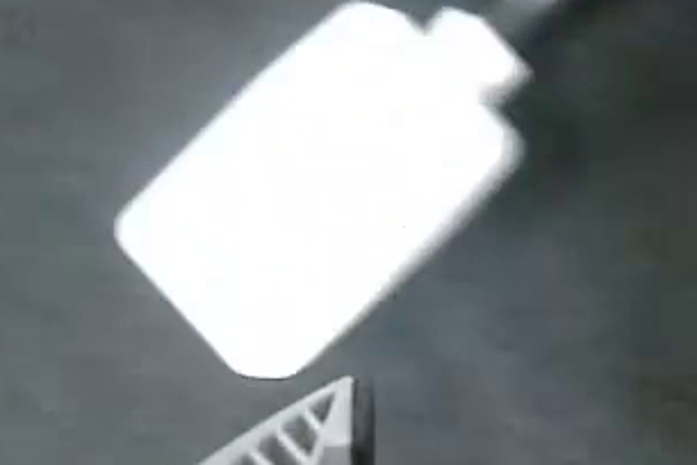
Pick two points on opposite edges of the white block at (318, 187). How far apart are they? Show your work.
True size ~ 5.8 cm
Edge pixels: (182, 317), (488, 27)
Apparent size = sqrt((488 - 182)**2 + (317 - 27)**2) = 422 px
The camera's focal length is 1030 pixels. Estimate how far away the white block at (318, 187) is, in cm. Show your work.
Depth = focal length * true size / apparent size = 1030 * 5.8 / 422 = 14.2 cm
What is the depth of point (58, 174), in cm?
16.3
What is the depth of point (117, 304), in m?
0.17
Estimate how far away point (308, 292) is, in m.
0.14
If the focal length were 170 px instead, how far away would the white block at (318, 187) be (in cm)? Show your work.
Depth = focal length * true size / apparent size = 170 * 5.8 / 422 = 2.3 cm
